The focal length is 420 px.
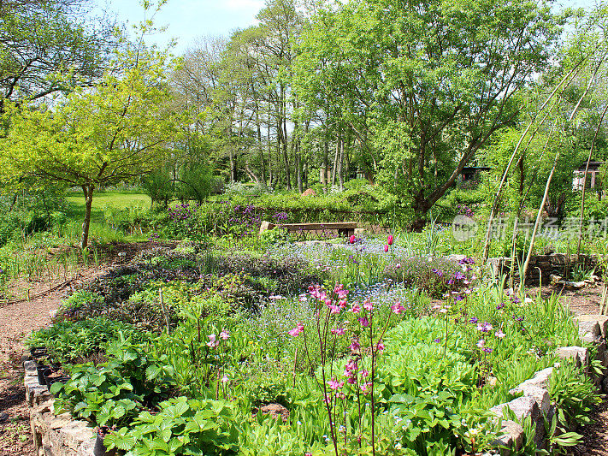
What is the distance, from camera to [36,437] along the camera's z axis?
95.9 inches

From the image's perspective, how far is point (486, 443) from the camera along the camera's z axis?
74.4 inches

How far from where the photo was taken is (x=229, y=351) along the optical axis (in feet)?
10.4

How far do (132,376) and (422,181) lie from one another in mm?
12099

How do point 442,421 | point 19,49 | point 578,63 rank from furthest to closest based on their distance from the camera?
point 19,49, point 578,63, point 442,421

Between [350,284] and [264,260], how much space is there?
4.53ft

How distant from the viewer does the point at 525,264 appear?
4.56 metres

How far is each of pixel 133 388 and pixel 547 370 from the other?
101 inches

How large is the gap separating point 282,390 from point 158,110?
6.26 m

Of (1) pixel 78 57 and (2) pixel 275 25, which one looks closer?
(1) pixel 78 57

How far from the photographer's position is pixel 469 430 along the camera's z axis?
1928 millimetres

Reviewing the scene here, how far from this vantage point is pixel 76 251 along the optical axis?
7331 mm

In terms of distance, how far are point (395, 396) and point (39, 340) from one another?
2.73 m

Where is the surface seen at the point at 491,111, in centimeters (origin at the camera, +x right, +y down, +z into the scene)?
(577, -358, 1301)

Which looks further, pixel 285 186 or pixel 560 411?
pixel 285 186

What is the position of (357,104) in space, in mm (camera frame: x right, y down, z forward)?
(1810, -4207, 14392)

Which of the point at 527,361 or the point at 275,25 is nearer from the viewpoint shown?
the point at 527,361

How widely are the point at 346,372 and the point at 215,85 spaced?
25640mm

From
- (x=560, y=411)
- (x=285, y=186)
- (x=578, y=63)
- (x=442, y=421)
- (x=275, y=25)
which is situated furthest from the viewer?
(x=285, y=186)

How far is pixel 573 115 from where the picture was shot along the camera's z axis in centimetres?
420

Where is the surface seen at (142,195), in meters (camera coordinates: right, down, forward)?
(-9.96, -2.00, 25.83)

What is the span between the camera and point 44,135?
6611 millimetres

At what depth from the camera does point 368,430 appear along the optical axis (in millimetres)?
2026
